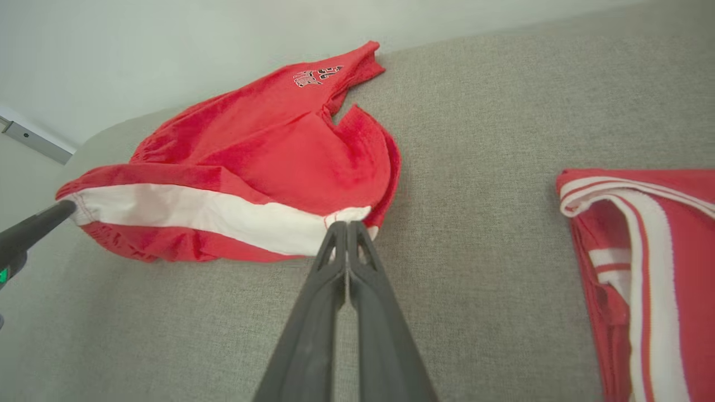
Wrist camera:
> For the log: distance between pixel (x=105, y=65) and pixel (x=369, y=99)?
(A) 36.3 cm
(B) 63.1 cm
B
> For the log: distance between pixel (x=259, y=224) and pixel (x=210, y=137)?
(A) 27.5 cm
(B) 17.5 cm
B
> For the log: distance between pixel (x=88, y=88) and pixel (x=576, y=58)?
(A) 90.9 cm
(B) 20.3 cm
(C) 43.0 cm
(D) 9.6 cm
A
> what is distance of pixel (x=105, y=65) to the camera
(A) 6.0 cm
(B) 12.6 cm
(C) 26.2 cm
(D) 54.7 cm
D
